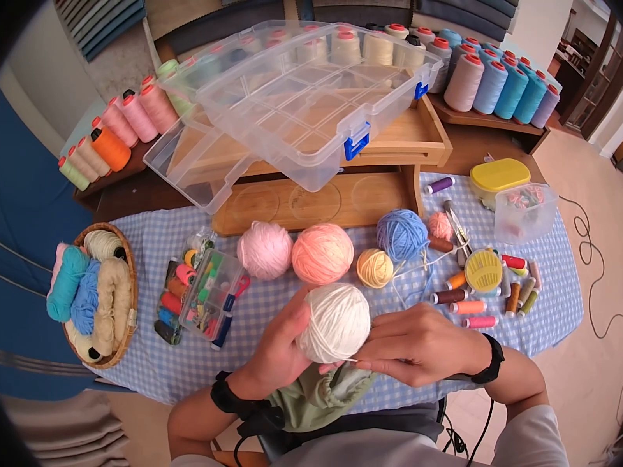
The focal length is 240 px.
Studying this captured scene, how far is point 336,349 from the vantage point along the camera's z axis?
0.599 feet

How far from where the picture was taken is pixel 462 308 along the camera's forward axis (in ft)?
0.912

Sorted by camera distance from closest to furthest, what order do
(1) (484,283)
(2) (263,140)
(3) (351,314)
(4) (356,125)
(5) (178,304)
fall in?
(4) (356,125) → (3) (351,314) → (2) (263,140) → (1) (484,283) → (5) (178,304)

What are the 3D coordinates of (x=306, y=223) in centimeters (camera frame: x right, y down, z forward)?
(-0.8, -1.5, 35.8)

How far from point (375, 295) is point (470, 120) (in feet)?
1.148

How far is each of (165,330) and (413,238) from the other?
15.33 inches

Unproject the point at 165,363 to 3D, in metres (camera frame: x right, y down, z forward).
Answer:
(-0.254, 0.219, 0.307)

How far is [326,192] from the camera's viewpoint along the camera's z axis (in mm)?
376

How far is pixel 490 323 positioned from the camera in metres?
0.261

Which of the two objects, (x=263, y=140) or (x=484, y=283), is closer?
(x=263, y=140)

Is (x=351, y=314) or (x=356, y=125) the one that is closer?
(x=356, y=125)

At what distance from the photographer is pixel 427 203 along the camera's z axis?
358 mm

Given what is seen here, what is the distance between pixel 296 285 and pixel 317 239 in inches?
3.41

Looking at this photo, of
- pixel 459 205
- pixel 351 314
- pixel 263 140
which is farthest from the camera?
pixel 459 205

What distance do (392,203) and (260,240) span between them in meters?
0.208

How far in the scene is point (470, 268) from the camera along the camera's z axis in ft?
0.953

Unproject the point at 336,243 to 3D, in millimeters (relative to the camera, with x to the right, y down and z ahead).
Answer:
(29, 12, 287)

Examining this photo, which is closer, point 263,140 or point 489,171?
point 263,140

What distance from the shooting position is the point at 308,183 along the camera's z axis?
185 mm

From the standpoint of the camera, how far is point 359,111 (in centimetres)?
15.6

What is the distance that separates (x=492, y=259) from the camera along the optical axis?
0.912ft

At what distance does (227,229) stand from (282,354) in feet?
0.779

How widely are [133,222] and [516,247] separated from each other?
0.760 metres
